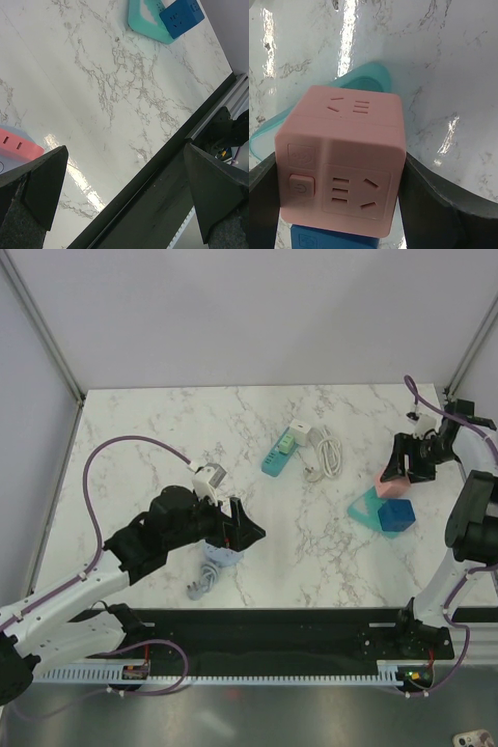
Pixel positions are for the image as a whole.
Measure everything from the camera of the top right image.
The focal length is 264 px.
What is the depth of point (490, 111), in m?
0.181
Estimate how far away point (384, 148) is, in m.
0.113
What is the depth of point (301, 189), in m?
0.126
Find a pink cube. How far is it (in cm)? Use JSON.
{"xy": [342, 158], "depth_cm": 11.7}
